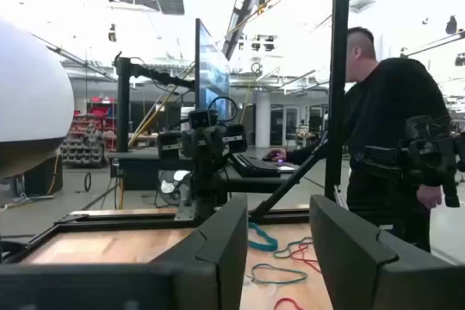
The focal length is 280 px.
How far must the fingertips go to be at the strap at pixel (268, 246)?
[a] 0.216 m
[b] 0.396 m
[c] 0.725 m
b

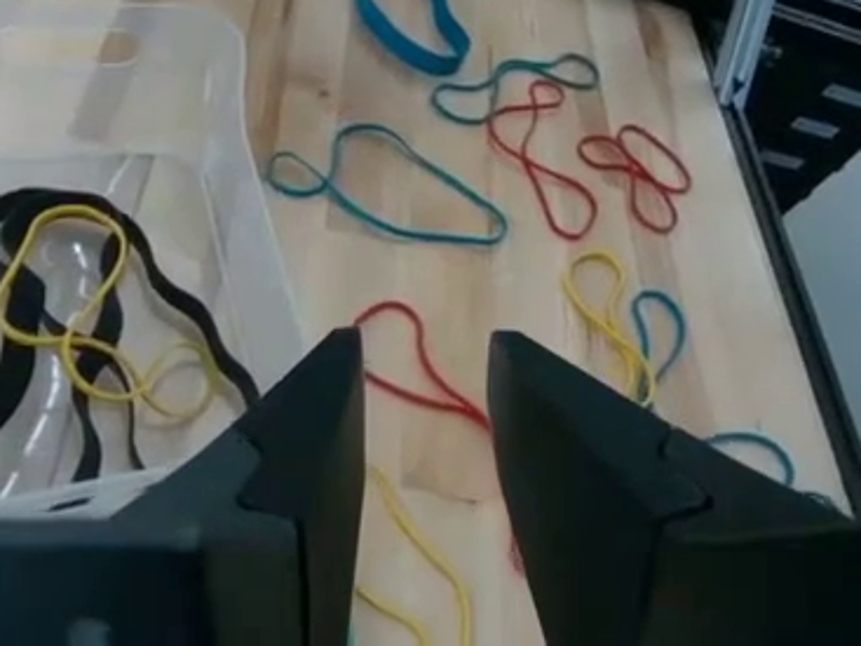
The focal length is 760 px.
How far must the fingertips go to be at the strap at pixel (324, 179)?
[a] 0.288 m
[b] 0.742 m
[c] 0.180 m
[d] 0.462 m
a

